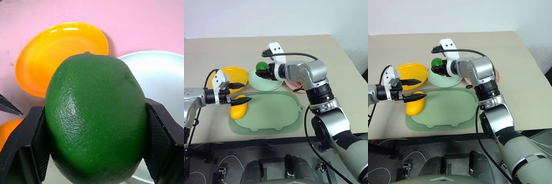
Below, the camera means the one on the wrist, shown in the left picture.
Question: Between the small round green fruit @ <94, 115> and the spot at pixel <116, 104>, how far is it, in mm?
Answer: Around 11 millimeters, point to point.

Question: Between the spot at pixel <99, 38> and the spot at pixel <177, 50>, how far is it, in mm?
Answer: Around 138 millimeters, point to point.

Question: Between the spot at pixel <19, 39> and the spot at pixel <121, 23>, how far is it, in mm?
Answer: Around 265 millimeters, point to point.

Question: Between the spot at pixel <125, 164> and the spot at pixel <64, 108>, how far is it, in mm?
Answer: Around 36 millimeters, point to point.

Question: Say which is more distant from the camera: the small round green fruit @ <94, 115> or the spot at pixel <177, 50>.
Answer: The spot at pixel <177, 50> is farther.

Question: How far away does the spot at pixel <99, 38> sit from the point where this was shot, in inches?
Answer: It's roughly 11.8 inches from the lens.

